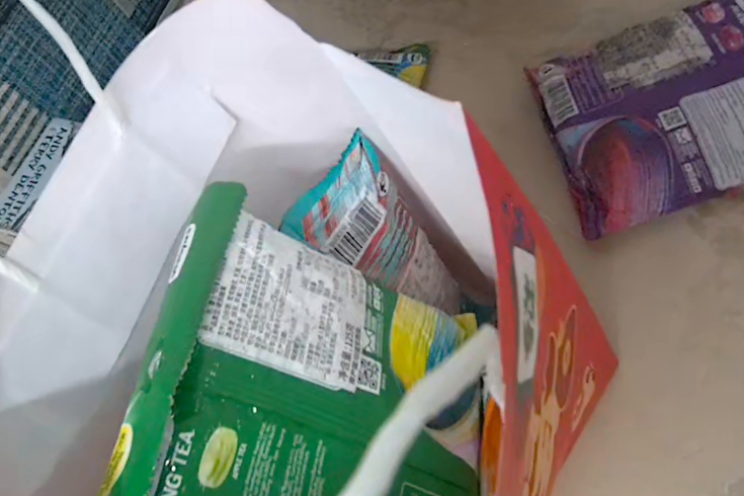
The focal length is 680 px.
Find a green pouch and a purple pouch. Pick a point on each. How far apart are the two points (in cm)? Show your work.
Green pouch: at (262, 425), depth ≈ 23.6 cm
Purple pouch: at (685, 98), depth ≈ 40.6 cm
Gap in the image plane ≈ 27.3 cm
Depth gap = 40.6 − 23.6 = 17.0 cm
Straight-line distance = √(gap in the image plane² + depth gap²) = √(27.3² + 17.0²) = 32.2 cm
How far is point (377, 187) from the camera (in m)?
0.269
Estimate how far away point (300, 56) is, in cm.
26.8
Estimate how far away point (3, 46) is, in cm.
67.1
